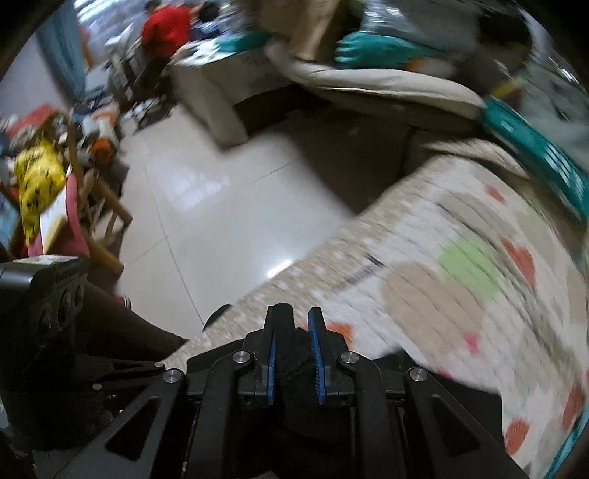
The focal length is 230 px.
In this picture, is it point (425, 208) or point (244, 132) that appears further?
point (244, 132)

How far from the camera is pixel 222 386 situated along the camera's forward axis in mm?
61

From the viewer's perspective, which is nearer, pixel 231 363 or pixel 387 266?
pixel 231 363

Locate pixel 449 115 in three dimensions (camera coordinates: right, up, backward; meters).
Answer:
(0.307, 0.269, -0.297)

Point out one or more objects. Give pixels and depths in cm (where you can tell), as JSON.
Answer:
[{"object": "shiny tiled floor", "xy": [206, 206], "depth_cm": 77.2}, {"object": "black pants", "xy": [292, 363]}, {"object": "beige cushion", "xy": [386, 88], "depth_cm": 33.1}, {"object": "patterned bed cover", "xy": [441, 287], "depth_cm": 20.2}]

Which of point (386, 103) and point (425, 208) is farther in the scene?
point (386, 103)

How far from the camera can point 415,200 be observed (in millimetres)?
275

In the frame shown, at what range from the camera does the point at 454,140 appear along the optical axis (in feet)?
1.035

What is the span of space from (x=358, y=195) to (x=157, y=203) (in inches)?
31.32

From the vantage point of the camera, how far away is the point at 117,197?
87.7 centimetres

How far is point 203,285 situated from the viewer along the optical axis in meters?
0.620

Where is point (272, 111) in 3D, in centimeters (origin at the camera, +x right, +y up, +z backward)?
(-9.0, 67.8, -92.9)

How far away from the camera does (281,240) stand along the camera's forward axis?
667 millimetres

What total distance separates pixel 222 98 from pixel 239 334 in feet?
3.085

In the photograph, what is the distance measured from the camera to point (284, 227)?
0.689 metres

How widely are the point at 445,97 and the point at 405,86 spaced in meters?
0.083

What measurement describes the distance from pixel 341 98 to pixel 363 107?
69 millimetres

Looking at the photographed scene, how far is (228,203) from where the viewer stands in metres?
0.767
